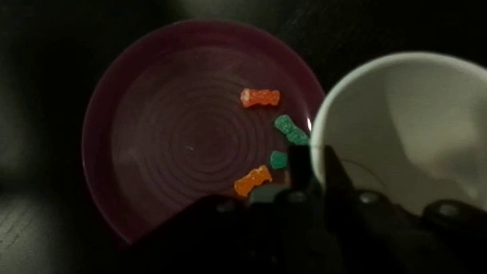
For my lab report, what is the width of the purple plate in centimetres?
Just about 13 cm.
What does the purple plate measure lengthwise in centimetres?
About 18 cm, I think.
